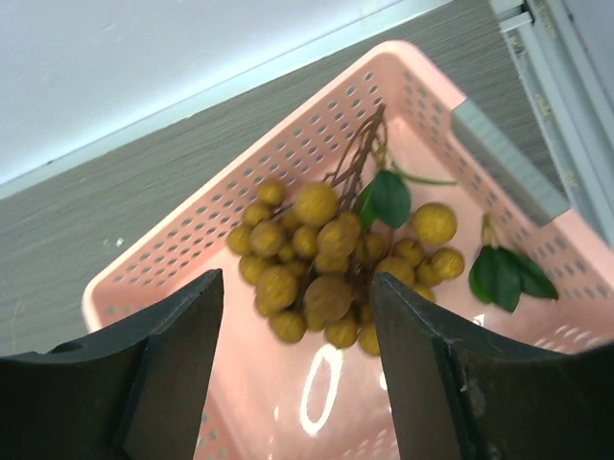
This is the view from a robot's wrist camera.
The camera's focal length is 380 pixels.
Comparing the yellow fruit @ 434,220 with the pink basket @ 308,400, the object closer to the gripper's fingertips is the yellow fruit.
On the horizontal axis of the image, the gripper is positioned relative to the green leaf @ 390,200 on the left.
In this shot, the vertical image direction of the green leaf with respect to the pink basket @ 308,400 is up.
